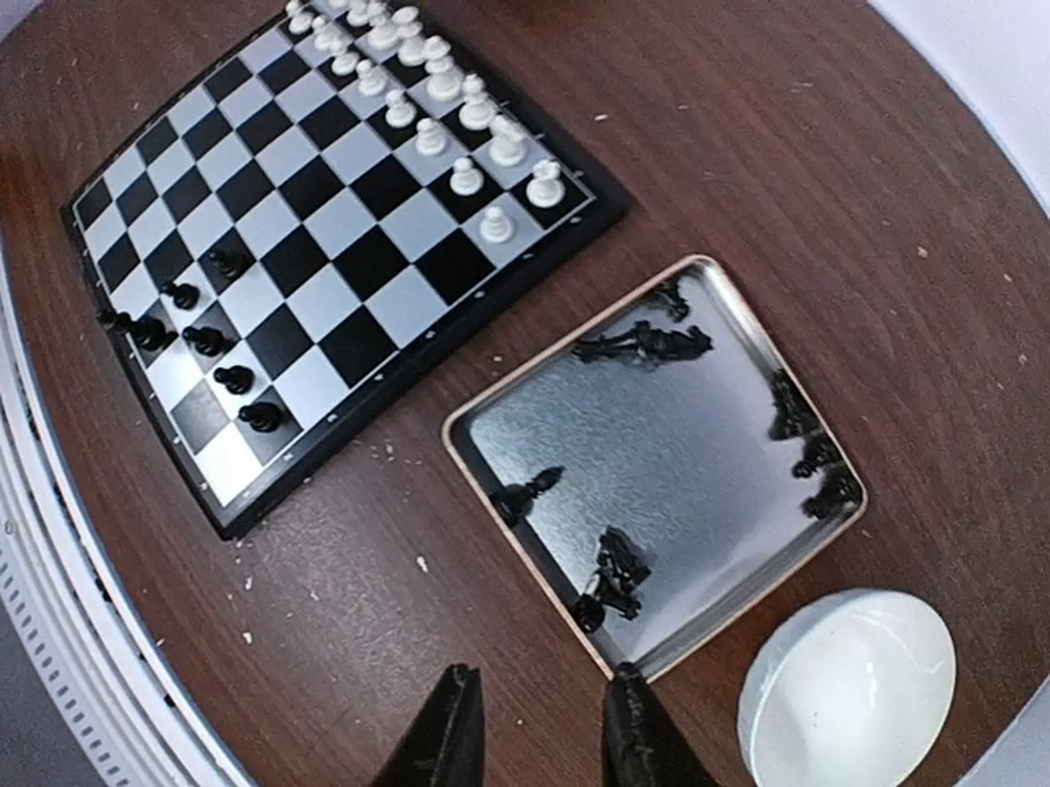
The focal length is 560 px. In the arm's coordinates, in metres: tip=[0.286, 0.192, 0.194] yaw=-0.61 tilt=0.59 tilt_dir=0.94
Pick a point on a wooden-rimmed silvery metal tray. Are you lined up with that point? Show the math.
Wooden-rimmed silvery metal tray: at (673, 459)
Spot straight below the gripper: (536, 564)
Offset right in the image ≈ 0.071 m
Offset up in the image ≈ 0.050 m
Image right, in the arm's axes = (cos(yaw), sin(yaw)) = (cos(-0.61), sin(-0.61)) = (0.820, -0.573)
Image up, in the arm's axes = (-sin(yaw), cos(yaw)) = (0.573, 0.820)
Move = offset right * image right + offset up * image up = 0.071 * (0.820, -0.573) + 0.050 * (0.573, 0.820) = (0.087, 0.000) m
Target = tip + move = (0.286, 0.192) + (0.087, 0.000) = (0.373, 0.192) m
Length of the move = sqrt(0.087^2 + 0.000^2) = 0.087 m
Lined up (within 0.02 m)? 0.087 >= 0.02, so no
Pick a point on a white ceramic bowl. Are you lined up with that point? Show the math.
White ceramic bowl: at (850, 684)
Spot straight below the gripper: (536, 564)
Offset right in the image ≈ 0.172 m
Offset up in the image ≈ -0.082 m
Image right, in the arm's axes = (cos(yaw), sin(yaw)) = (cos(-0.61), sin(-0.61)) = (0.820, -0.573)
Image up, in the arm's axes = (-sin(yaw), cos(yaw)) = (0.573, 0.820)
Move = offset right * image right + offset up * image up = 0.172 * (0.820, -0.573) + (-0.082) * (0.573, 0.820) = (0.094, -0.166) m
Target = tip + move = (0.286, 0.192) + (0.094, -0.166) = (0.380, 0.026) m
Length of the move = sqrt(0.094^2 + (-0.166)^2) = 0.191 m
Lined up (within 0.02 m)? 0.191 >= 0.02, so no
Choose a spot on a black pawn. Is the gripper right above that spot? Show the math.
Black pawn: at (264, 417)
Spot straight below the gripper: (536, 564)
Offset right in the image ≈ -0.137 m
Offset up in the image ≈ 0.072 m
Image right, in the arm's axes = (cos(yaw), sin(yaw)) = (cos(-0.61), sin(-0.61)) = (0.820, -0.573)
Image up, in the arm's axes = (-sin(yaw), cos(yaw)) = (0.573, 0.820)
Move = offset right * image right + offset up * image up = -0.137 * (0.820, -0.573) + 0.072 * (0.573, 0.820) = (-0.071, 0.138) m
Target = tip + move = (0.286, 0.192) + (-0.071, 0.138) = (0.215, 0.330) m
Length of the move = sqrt((-0.071)^2 + 0.138^2) = 0.155 m
Lined up (within 0.02 m)? 0.155 >= 0.02, so no
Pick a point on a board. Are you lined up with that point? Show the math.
Board: at (274, 168)
Spot straight below the gripper: (536, 564)
Offset right in the image ≈ -0.150 m
Offset up in the image ≈ 0.218 m
Image right, in the arm's axes = (cos(yaw), sin(yaw)) = (cos(-0.61), sin(-0.61)) = (0.820, -0.573)
Image up, in the arm's axes = (-sin(yaw), cos(yaw)) = (0.573, 0.820)
Move = offset right * image right + offset up * image up = -0.150 * (0.820, -0.573) + 0.218 * (0.573, 0.820) = (0.002, 0.265) m
Target = tip + move = (0.286, 0.192) + (0.002, 0.265) = (0.288, 0.457) m
Length of the move = sqrt(0.002^2 + 0.265^2) = 0.265 m
Lined up (within 0.02 m)? 0.265 >= 0.02, so no
